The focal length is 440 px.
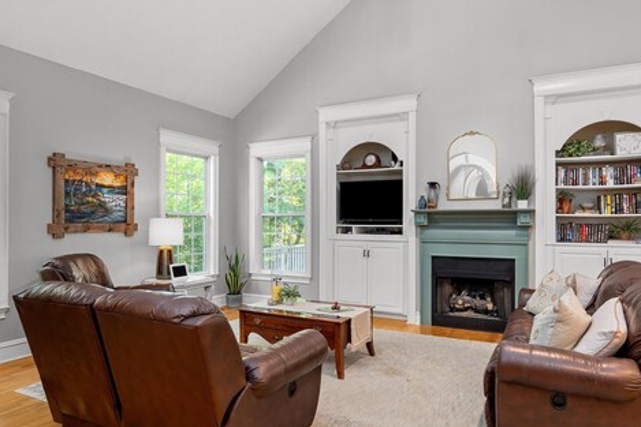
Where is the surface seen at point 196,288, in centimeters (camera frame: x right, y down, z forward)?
(-171, 104, 605)

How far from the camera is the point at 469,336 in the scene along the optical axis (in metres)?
4.89

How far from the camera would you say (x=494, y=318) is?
513 cm

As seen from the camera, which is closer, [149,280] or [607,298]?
[607,298]

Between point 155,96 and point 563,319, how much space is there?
5.13 metres

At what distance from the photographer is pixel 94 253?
4875 millimetres

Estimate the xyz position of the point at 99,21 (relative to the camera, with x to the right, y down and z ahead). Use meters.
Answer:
(-2.20, -1.91, 4.37)

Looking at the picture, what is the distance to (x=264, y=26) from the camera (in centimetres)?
557

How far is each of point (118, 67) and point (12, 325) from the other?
2.88 m

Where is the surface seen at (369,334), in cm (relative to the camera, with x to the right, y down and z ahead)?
(45, 110, 398)

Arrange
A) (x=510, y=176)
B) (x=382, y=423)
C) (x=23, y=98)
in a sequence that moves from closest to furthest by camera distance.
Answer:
(x=382, y=423), (x=23, y=98), (x=510, y=176)

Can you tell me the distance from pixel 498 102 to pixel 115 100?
14.6ft

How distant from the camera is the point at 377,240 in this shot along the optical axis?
5699 millimetres

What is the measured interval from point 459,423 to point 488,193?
3.06 m

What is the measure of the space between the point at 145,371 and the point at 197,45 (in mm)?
4313

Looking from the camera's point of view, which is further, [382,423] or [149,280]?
[149,280]

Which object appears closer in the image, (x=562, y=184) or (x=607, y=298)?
(x=607, y=298)

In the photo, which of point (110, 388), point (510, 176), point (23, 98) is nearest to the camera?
point (110, 388)

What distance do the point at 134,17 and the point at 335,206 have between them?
3235 mm

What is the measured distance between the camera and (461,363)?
12.8 ft

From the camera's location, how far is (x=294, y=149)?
6.36 meters

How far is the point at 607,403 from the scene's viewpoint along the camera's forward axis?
208 cm

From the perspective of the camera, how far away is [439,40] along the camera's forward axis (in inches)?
214
